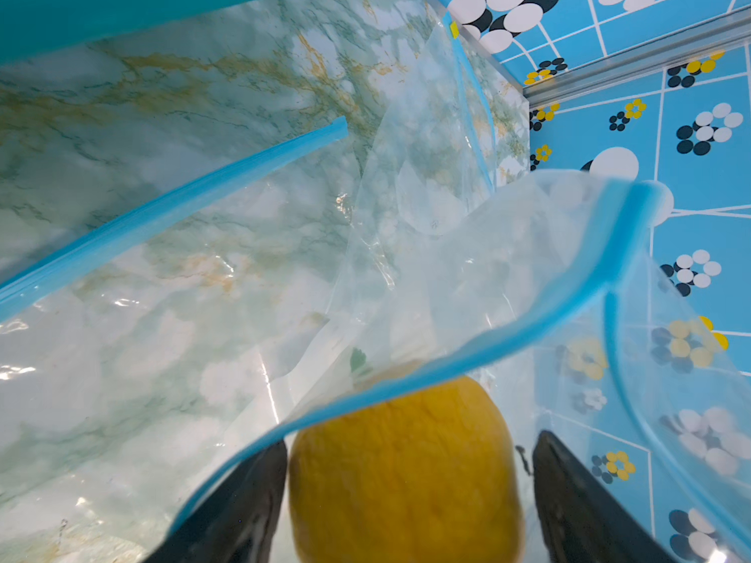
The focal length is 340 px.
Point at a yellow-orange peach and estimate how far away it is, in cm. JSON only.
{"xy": [402, 475], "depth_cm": 8.0}
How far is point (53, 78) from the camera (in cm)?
16.5
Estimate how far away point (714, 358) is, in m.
0.519
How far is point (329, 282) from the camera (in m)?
0.288
